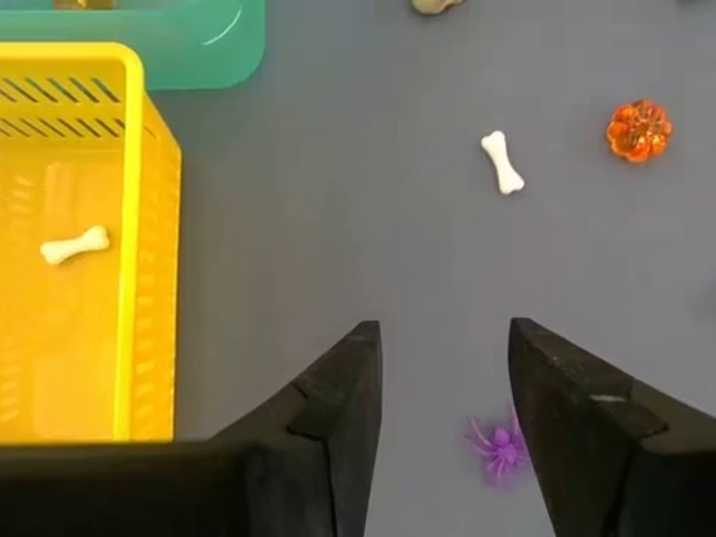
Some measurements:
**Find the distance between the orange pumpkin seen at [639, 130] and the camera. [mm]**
Around 182 millimeters

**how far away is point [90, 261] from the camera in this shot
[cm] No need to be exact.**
Around 20 centimeters

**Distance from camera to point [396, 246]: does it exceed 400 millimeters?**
No

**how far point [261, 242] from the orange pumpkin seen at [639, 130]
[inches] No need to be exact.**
Around 6 inches

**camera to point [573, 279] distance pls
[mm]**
Around 188 millimeters

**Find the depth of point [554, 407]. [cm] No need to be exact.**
Around 8 centimeters

